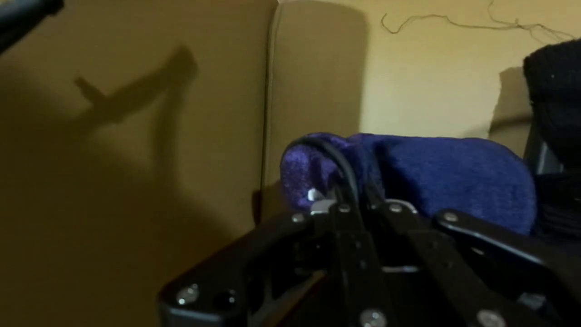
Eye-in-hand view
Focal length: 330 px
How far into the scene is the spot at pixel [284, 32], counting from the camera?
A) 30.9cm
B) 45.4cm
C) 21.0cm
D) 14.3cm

A

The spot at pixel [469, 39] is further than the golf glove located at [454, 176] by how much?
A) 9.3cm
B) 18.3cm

A

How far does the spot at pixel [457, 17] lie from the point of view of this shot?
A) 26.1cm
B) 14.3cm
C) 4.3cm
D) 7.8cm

A

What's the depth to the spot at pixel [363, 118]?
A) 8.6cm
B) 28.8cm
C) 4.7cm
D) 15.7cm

B

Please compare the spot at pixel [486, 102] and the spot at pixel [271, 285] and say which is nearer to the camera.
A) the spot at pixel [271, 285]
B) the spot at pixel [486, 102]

A

